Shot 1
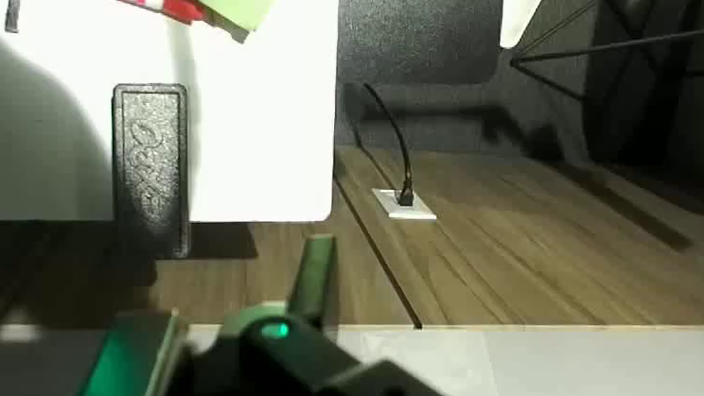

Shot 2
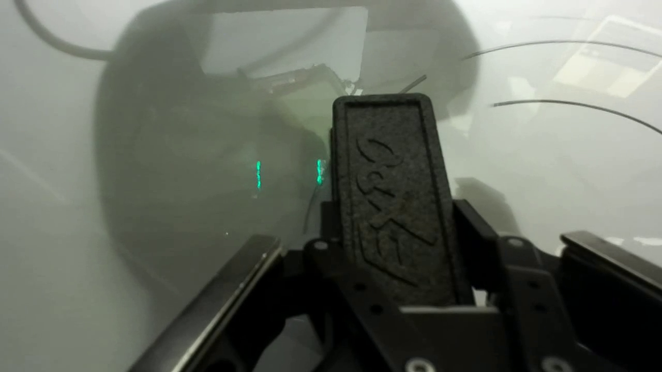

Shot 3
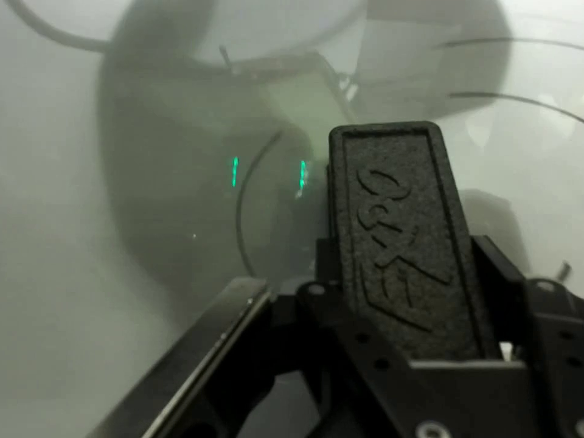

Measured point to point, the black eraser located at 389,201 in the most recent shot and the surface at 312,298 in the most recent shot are 62 millimeters apart.
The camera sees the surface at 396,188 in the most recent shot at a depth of 168 millimeters.
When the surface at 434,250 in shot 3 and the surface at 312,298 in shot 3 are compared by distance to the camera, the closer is the surface at 312,298 in shot 3.
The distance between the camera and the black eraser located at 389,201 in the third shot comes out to 164 millimeters.
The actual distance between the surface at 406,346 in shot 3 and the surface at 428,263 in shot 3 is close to 30 millimeters.
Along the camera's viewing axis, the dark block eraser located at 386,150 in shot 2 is 177 millimeters out.
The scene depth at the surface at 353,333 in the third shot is 95 millimeters.
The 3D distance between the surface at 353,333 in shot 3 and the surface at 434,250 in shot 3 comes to 69 millimeters.
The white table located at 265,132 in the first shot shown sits 530 millimeters from the camera.
